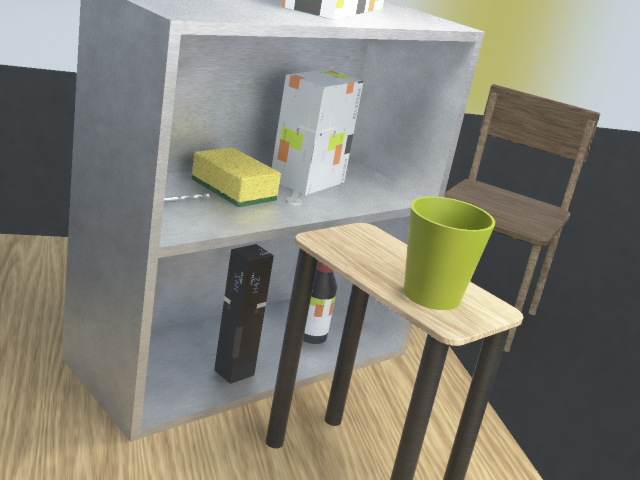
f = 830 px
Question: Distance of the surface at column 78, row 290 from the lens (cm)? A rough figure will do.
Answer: 111 cm or so.

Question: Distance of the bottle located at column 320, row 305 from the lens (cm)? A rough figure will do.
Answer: 129 cm or so.

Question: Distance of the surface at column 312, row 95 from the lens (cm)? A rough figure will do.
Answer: 113 cm or so.

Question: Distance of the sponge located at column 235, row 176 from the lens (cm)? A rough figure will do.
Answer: 109 cm or so.

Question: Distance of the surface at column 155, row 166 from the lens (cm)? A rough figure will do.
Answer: 90 cm or so.

